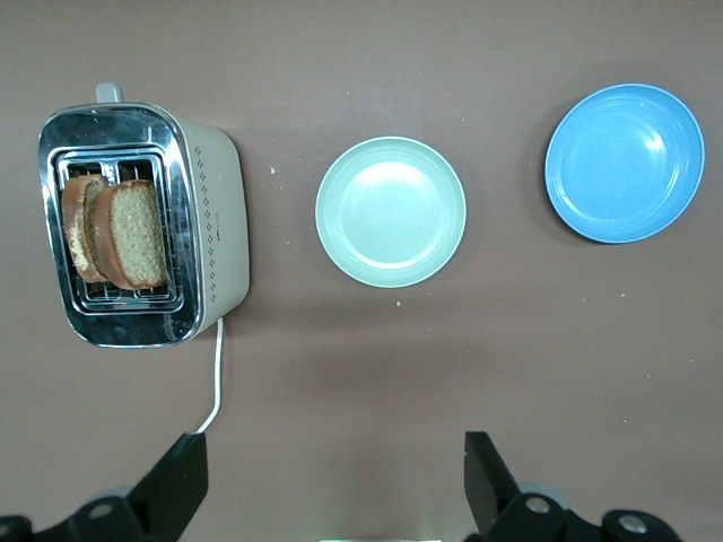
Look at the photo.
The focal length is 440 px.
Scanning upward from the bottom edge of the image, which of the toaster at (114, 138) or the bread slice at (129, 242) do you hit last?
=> the toaster
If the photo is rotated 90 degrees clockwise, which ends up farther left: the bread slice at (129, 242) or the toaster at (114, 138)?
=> the bread slice
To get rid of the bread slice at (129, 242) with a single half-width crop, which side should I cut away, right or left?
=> left
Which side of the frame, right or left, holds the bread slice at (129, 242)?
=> left
